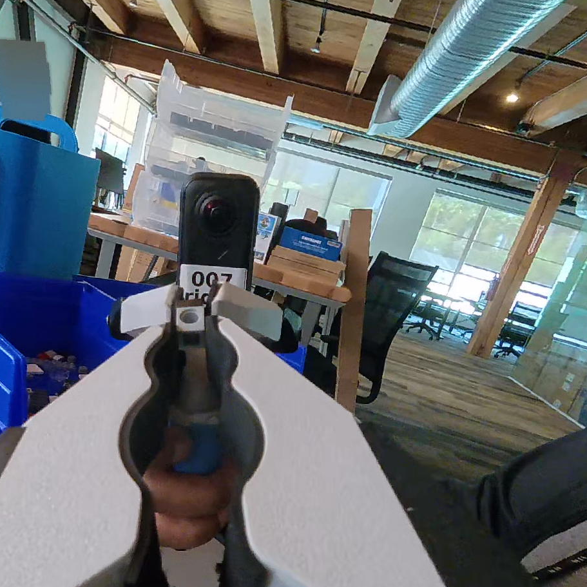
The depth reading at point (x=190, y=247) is 302 mm.
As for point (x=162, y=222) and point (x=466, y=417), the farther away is point (x=466, y=417).
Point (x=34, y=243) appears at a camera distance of 628 mm.
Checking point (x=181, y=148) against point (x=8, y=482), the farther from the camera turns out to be point (x=181, y=148).
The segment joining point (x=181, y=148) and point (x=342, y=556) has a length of 1845 mm.
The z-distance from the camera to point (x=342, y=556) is 69 mm.
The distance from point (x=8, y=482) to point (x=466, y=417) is 4918 mm.
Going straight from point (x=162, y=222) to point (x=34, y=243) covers 1166 mm.
